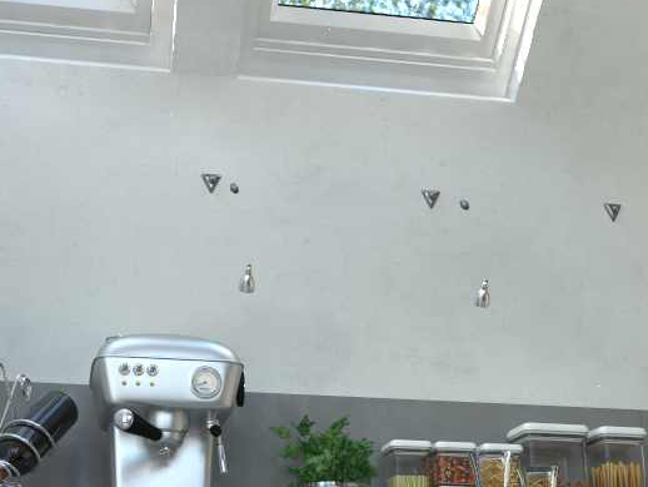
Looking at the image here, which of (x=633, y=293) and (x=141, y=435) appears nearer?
(x=141, y=435)

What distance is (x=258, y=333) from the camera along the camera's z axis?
2824 mm

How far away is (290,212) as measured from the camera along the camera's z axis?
9.75 feet

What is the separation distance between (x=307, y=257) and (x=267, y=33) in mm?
675

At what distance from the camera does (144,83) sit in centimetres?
301

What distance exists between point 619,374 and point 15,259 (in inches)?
64.2

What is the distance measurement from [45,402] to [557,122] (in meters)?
1.71

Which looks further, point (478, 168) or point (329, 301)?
point (478, 168)

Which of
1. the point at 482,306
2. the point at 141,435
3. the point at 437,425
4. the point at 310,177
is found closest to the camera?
the point at 141,435

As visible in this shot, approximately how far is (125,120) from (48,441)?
39.6 inches

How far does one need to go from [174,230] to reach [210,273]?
0.15m

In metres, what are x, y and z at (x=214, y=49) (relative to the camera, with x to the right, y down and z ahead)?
(-0.29, -0.51, 3.04)

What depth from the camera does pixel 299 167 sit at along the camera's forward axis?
3026mm

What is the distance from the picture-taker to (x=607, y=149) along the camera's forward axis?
328cm

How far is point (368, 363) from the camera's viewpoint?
2.87 metres

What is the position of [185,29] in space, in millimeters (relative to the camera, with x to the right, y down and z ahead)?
(-361, -559, 2999)

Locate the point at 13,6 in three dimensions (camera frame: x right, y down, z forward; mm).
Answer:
(-832, -634, 3023)

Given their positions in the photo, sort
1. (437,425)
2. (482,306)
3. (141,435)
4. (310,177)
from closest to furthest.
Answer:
1. (141,435)
2. (482,306)
3. (437,425)
4. (310,177)

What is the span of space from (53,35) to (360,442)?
1389mm

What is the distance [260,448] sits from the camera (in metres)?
2.70

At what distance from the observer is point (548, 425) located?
9.09ft

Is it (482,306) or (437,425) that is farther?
(437,425)

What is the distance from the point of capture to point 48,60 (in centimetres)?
297
